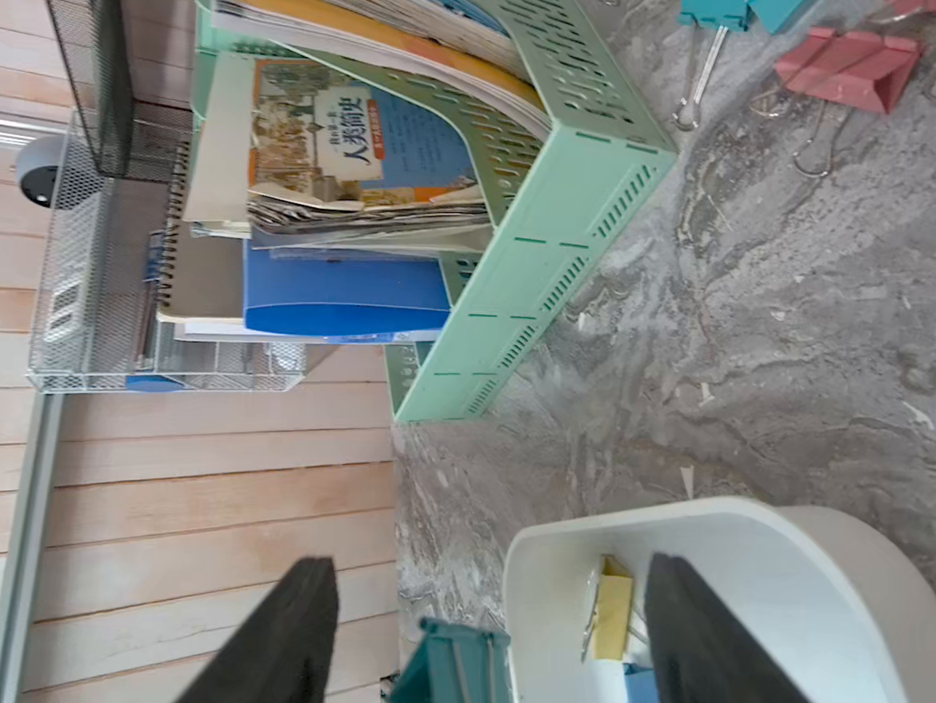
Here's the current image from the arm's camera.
**0.07 m: is the pink clip at [858, 66] wider than that?**
No.

**Report the depth value at the pink clip at [858, 66]. I need it in meters.**
Roughly 0.226 m.

